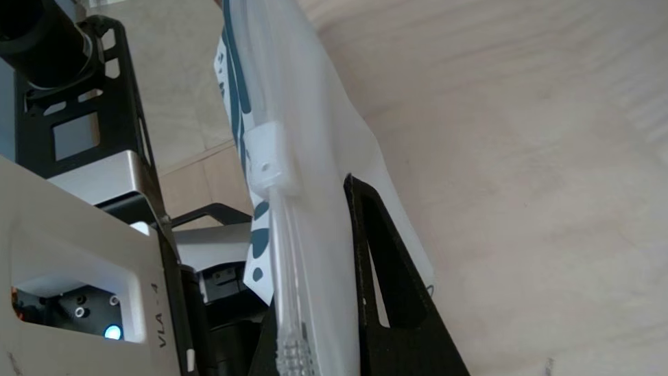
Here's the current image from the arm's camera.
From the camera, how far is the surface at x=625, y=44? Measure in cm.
23.7 cm.
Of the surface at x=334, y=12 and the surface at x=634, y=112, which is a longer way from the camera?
The surface at x=334, y=12.
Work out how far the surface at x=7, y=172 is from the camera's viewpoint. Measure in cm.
25.1 cm.
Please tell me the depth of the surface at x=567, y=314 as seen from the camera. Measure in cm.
19.2 cm.
